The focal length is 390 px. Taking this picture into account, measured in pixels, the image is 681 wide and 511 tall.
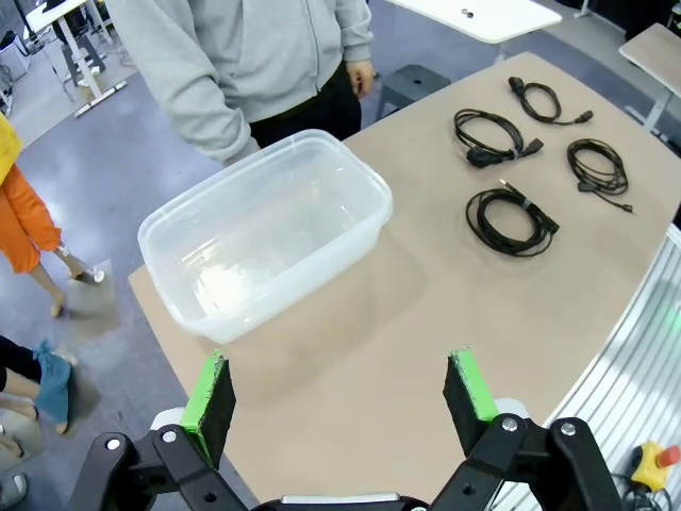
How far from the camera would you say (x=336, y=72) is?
83.2cm

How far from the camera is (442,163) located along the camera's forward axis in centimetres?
69.9

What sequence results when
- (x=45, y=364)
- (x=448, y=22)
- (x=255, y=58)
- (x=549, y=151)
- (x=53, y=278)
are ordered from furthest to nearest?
1. (x=53, y=278)
2. (x=45, y=364)
3. (x=448, y=22)
4. (x=549, y=151)
5. (x=255, y=58)

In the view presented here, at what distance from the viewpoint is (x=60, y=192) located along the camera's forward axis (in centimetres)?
200.1

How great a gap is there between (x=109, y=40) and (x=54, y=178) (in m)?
2.237

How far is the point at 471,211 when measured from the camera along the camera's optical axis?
0.638 m

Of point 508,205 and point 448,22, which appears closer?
point 508,205

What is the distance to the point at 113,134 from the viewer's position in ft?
7.336

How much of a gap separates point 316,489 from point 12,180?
5.075 feet

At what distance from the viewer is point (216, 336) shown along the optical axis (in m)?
0.489

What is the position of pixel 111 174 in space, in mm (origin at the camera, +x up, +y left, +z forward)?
(540, 1391, 2029)

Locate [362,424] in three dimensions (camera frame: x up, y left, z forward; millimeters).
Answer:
(-210, -30, 471)

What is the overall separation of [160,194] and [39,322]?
37.56 inches

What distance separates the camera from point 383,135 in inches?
29.23

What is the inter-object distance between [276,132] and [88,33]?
4.546 meters

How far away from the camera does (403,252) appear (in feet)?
1.971

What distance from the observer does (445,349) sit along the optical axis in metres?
0.518

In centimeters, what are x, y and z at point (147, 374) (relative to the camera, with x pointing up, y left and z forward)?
(-46.0, 79.2, 141.4)

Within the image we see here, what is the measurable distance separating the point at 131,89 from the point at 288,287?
9.540 feet

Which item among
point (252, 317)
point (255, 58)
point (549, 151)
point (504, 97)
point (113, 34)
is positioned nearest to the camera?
point (252, 317)

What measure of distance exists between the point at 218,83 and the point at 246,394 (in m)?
0.545

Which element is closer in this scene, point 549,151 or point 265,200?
point 265,200

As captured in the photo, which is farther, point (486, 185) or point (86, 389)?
point (86, 389)
